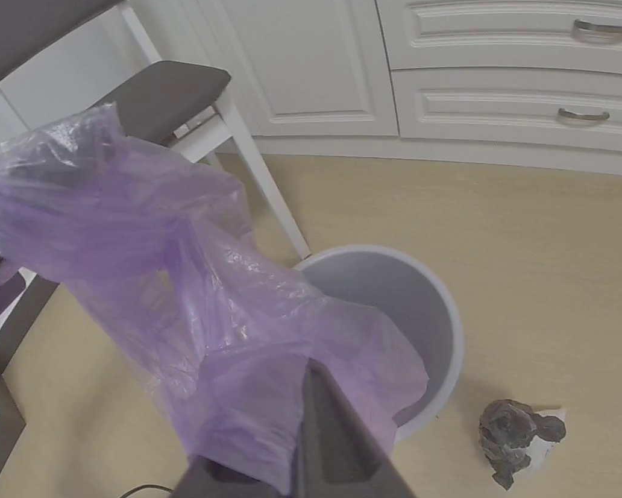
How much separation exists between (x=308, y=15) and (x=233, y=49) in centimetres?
22.4

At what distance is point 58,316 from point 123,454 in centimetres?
55.9

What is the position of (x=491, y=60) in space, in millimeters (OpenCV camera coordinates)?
(341, -330, 466)

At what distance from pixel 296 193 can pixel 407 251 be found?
34.0cm

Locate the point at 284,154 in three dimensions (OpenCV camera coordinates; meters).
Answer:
(-0.081, -0.292, 0.938)

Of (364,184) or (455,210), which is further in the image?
(364,184)

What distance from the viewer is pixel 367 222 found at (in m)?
0.707

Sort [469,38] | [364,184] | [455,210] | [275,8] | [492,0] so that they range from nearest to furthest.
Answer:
[492,0] < [469,38] < [275,8] < [455,210] < [364,184]

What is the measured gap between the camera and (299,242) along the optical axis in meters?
0.655

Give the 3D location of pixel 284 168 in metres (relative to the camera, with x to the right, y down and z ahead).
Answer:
(-0.078, -0.238, 0.902)

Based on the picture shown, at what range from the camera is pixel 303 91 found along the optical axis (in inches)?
27.22

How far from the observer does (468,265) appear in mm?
577

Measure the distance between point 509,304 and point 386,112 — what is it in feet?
1.553

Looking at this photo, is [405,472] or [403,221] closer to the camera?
[405,472]

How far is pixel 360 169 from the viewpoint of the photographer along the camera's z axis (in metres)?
0.809

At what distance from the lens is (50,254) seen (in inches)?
2.82

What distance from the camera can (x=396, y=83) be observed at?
0.591 meters

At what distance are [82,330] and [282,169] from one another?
0.769 metres

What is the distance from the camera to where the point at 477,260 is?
1.888 ft

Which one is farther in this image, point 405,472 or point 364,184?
point 364,184

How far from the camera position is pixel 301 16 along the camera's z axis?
1.710 ft

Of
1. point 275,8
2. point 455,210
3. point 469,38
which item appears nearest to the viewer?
point 469,38

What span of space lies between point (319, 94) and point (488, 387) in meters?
0.684
